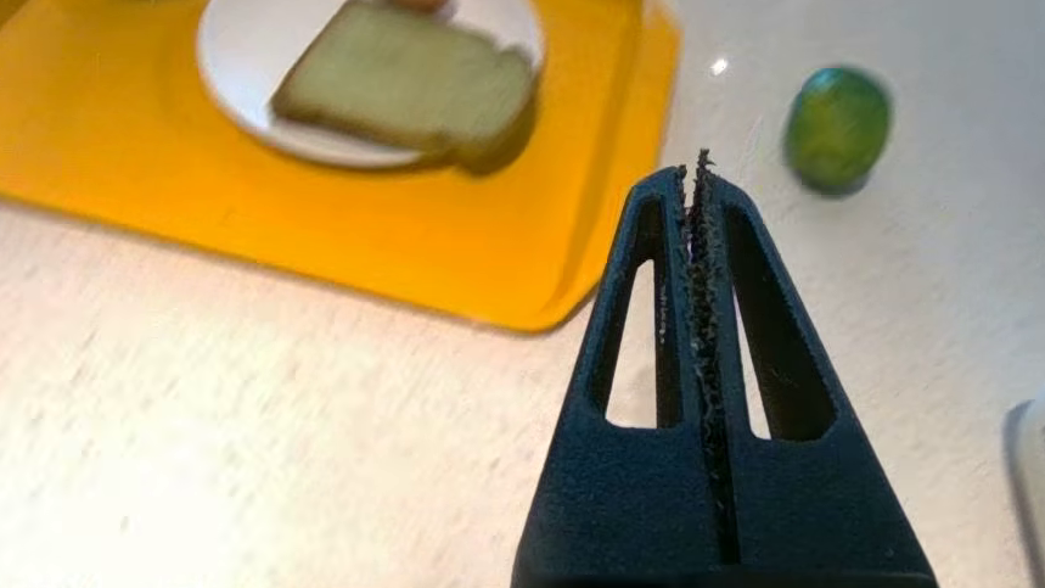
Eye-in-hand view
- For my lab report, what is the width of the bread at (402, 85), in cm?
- 14 cm
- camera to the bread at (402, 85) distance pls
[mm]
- 448 mm
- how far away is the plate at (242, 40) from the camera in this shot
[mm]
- 466 mm
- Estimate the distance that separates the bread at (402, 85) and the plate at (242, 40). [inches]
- 4 in
